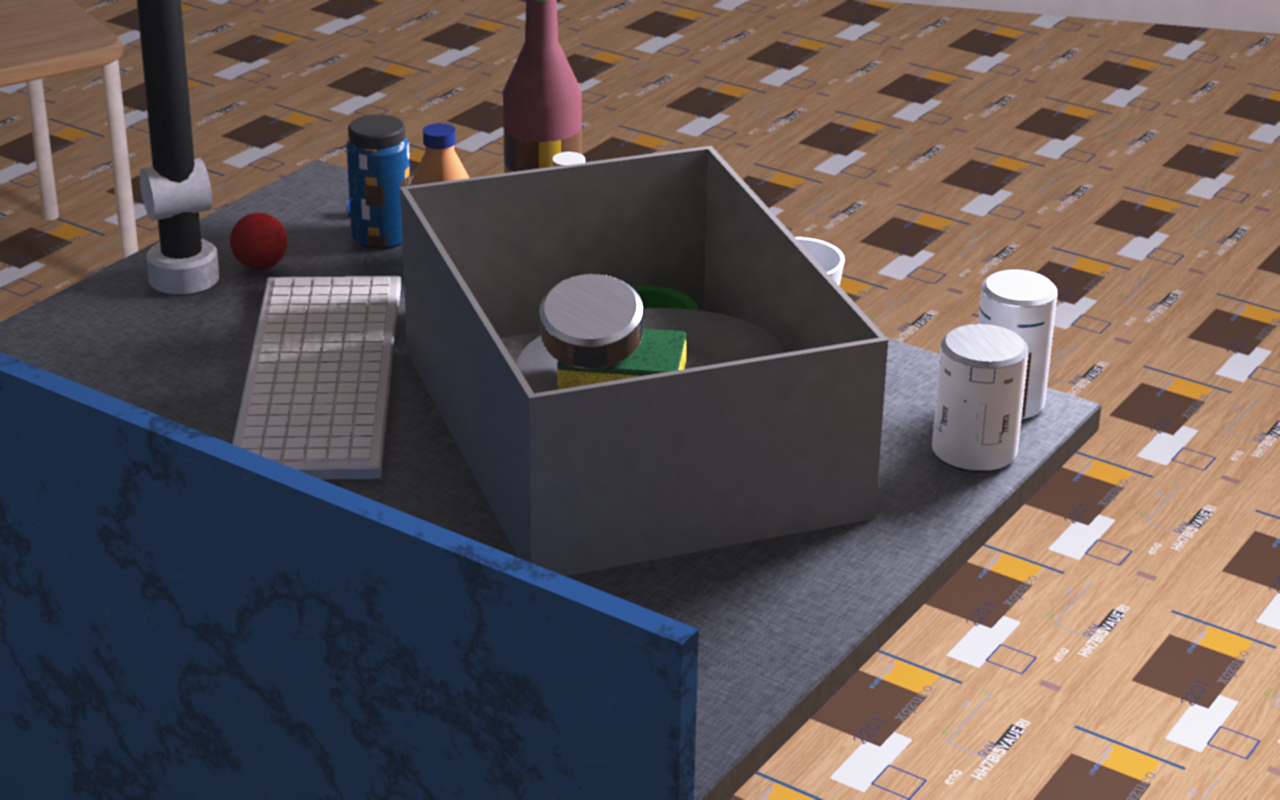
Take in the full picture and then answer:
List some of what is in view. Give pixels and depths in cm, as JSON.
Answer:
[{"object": "keyboard", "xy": [321, 375], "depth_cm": 214.8}]

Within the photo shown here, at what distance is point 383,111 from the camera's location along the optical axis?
4717 mm

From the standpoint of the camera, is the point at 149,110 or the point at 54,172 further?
the point at 54,172

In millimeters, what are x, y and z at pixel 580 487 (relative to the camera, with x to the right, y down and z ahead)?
(-47, 69, 1867)

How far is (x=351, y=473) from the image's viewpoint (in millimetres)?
2021

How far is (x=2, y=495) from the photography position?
192.1cm

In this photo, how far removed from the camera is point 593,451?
1854mm

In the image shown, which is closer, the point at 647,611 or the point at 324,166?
the point at 647,611

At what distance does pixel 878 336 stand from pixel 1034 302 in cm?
22.5

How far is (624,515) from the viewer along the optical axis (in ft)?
6.215

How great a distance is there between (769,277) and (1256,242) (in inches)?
92.79

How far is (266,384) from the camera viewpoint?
6.995 ft

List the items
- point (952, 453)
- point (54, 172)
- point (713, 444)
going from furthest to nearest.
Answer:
1. point (54, 172)
2. point (952, 453)
3. point (713, 444)

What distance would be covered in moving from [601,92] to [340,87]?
53.1 centimetres

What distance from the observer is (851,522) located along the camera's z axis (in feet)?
6.484

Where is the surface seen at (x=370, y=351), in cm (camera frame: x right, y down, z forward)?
(-24.9, -4.5, 218.9)

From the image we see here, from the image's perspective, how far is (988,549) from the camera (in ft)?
11.083

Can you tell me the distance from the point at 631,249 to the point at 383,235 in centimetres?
29.4
